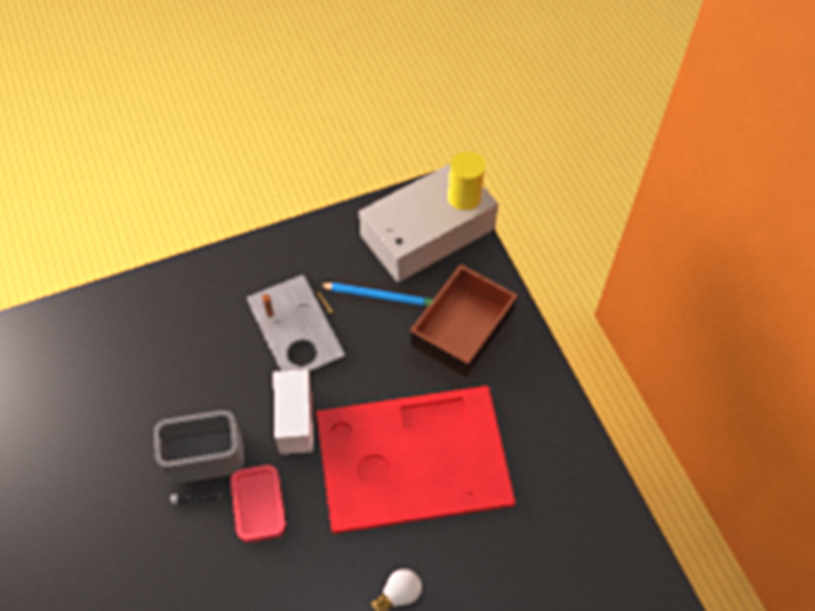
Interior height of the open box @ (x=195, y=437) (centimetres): 4.6
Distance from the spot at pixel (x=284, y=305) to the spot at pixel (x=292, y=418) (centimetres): 17.5
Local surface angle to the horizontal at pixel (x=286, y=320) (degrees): 1
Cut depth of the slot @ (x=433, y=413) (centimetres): 0.8
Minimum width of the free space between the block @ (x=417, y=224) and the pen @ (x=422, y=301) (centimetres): 2.1
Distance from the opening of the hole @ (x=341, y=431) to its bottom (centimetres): 0.8
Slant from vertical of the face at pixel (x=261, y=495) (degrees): 89
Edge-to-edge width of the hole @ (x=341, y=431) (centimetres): 2.5
